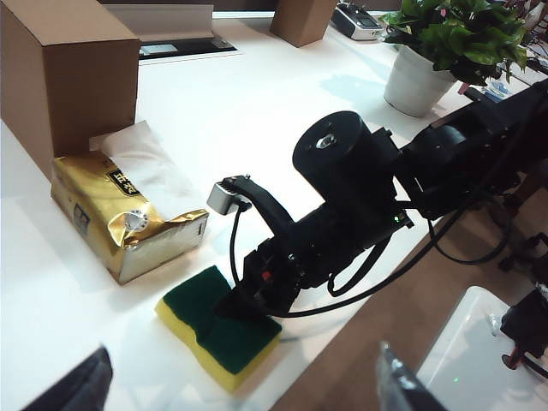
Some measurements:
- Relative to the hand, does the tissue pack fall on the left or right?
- The tissue pack? left.
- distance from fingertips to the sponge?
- 26.3 cm, roughly.
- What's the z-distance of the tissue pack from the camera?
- About 36.3 cm.
